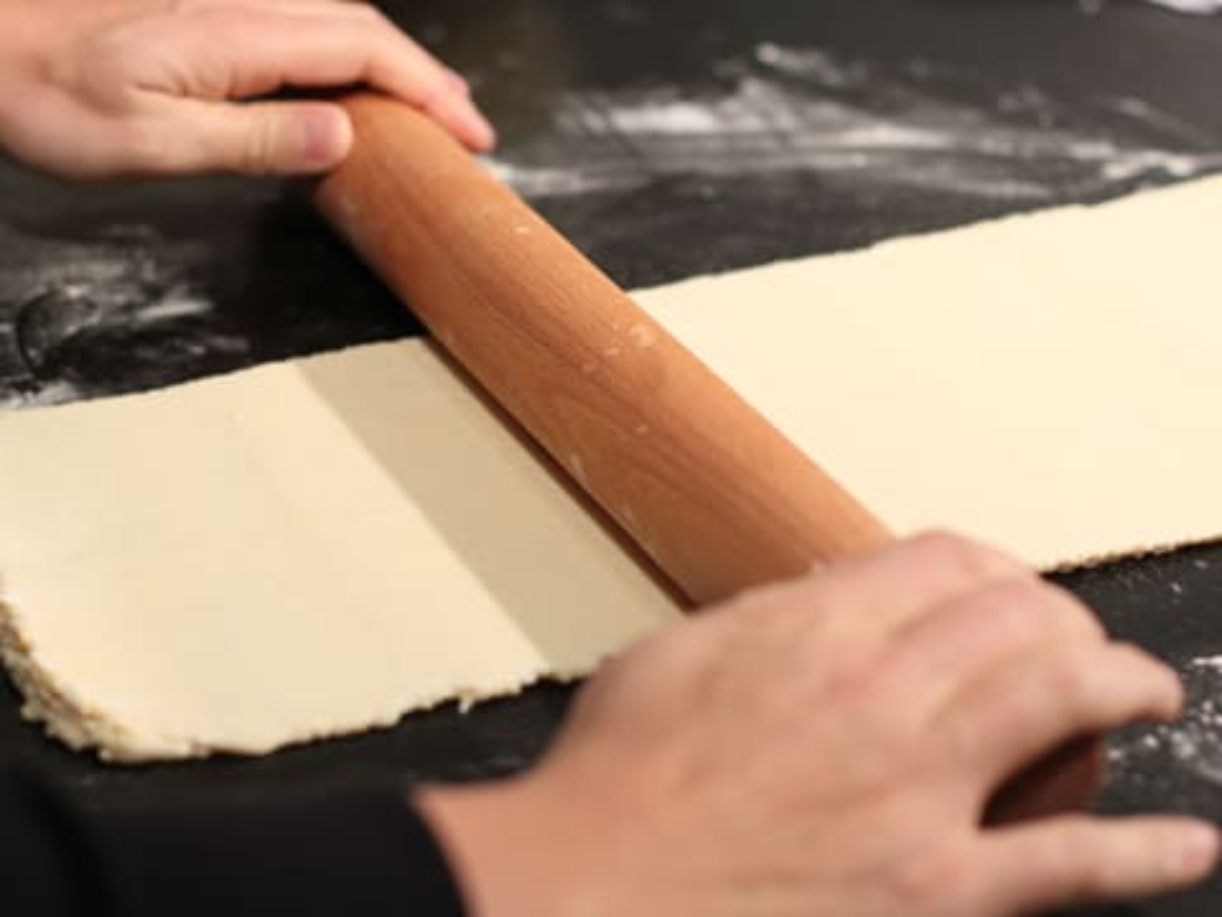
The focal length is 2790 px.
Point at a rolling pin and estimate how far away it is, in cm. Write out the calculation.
Location: (607, 385)
Edge pixels: (347, 103), (1073, 806)
Apparent span = sqrt((1073 - 347)**2 + (806 - 103)**2) = 1011 px
True span ~ 29.0 cm
Distance = focal length * true span / apparent span = 2790 * 29.0 / 1011 = 80.0 cm
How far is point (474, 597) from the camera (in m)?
0.771
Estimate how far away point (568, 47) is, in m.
1.134
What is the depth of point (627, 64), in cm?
111.9
